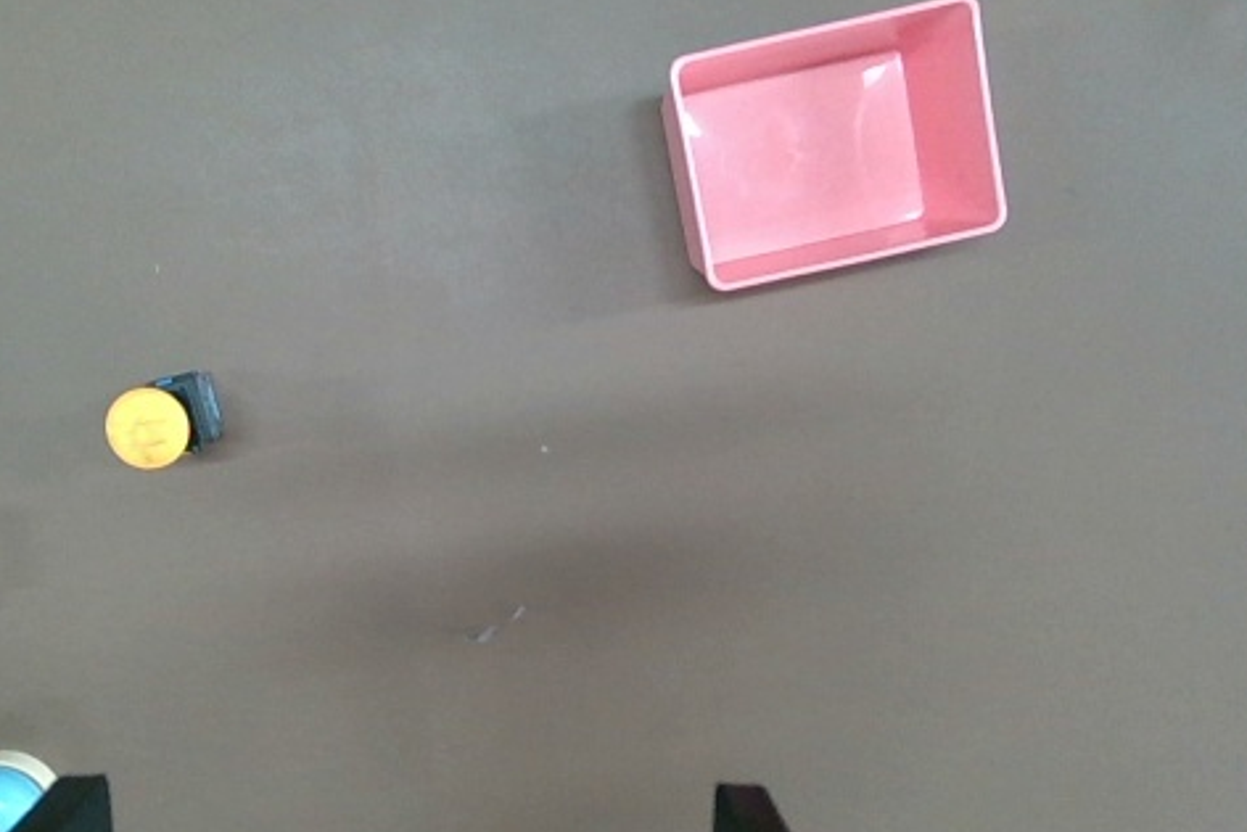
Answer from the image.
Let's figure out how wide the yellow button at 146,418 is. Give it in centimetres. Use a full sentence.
The span of the yellow button at 146,418 from edge to edge is 3.8 centimeters.
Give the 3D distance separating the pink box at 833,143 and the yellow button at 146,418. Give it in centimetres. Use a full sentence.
A string stretched from the pink box at 833,143 to the yellow button at 146,418 would measure 37.6 centimeters.
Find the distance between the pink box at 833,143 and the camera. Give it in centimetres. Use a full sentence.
The z-distance from the camera to the pink box at 833,143 is 53.7 centimeters.
